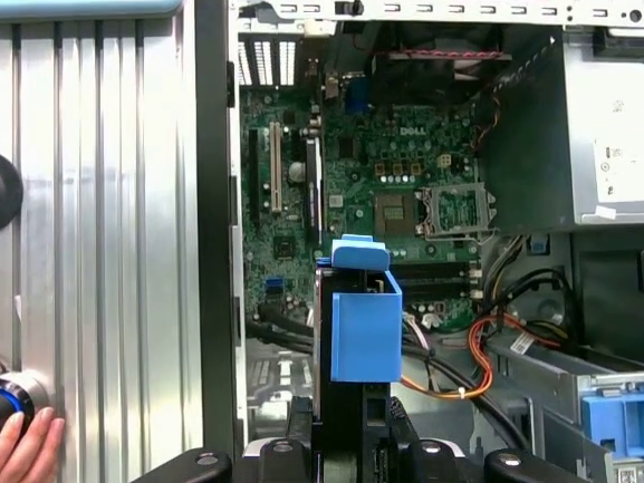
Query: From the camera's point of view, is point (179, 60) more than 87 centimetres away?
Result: No.
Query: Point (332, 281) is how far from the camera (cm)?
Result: 13.4
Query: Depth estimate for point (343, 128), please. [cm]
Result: 44.2
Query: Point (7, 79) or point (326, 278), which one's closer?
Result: point (326, 278)
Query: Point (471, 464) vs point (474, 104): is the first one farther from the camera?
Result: No.
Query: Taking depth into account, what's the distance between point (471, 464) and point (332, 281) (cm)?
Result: 6.1
